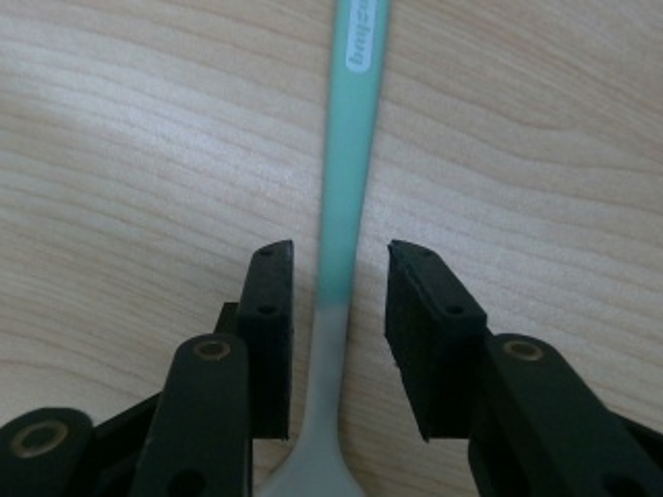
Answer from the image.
Looking through the camera, pixel column 15, row 326 is about 0.121 meters away.
From the viewpoint of this photo, the table seen at column 52, row 154 is 0.125 meters away.
The camera is separated from the spoon seen at column 344, row 187 by 0.128 meters.
The depth of pixel column 369, row 357 is 0.129 meters.
